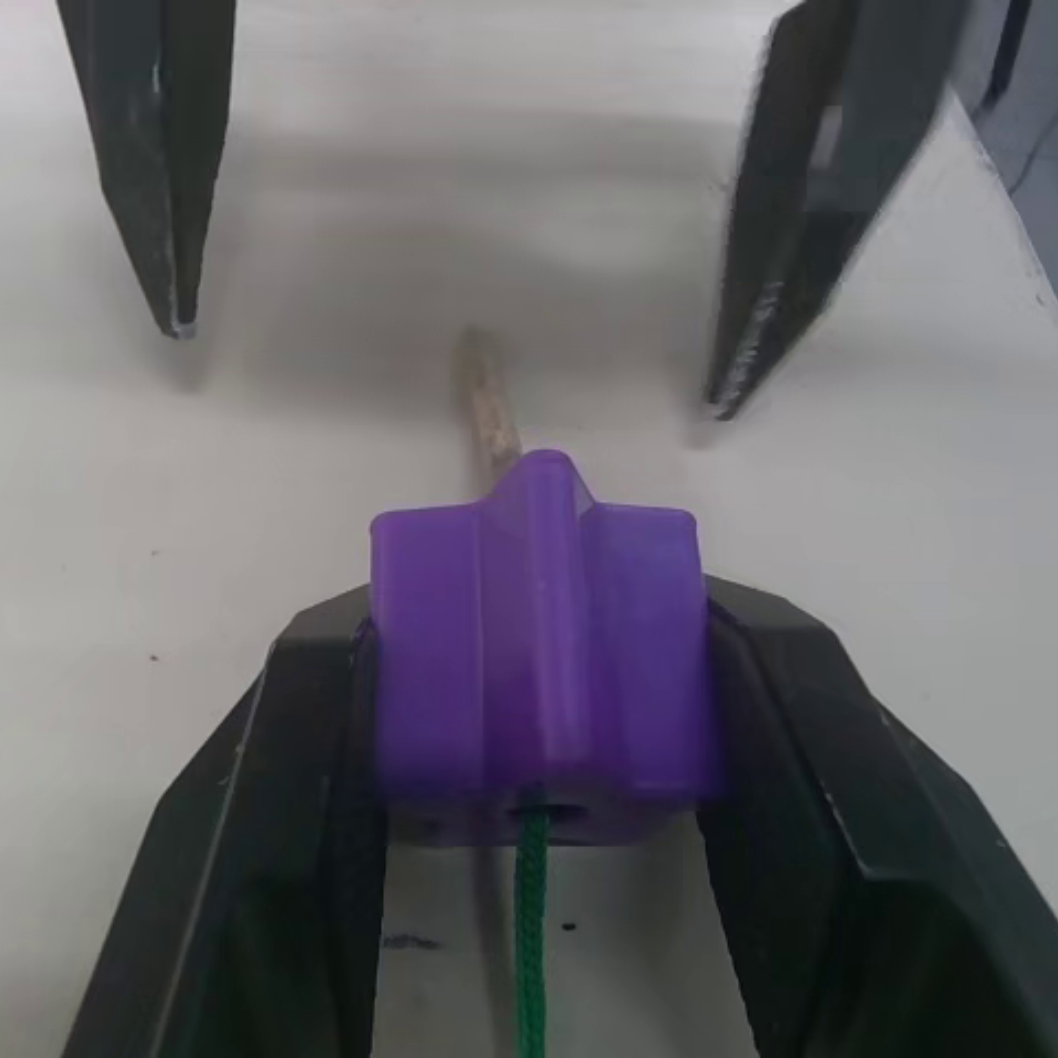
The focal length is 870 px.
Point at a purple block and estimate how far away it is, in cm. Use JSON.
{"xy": [538, 611], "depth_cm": 7.4}
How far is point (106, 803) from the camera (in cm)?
8.9
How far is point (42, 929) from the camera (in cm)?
8.2
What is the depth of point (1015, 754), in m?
0.10
